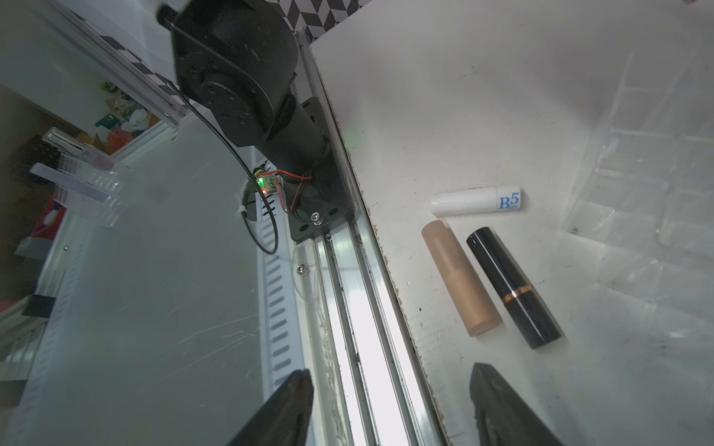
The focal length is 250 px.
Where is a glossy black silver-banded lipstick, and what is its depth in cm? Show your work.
Position in the image: (517, 291)
Edge pixels: (498, 295), (526, 278)
Size in the image = sqrt((526 - 498)^2 + (295 - 278)^2) = 33 px
Real size: about 2.1 cm
Depth = focal length * real size / size in the image = 250 * 2.1 / 33 = 15.9 cm
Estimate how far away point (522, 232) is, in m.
0.188
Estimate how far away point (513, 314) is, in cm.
16.1
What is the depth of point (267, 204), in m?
0.266
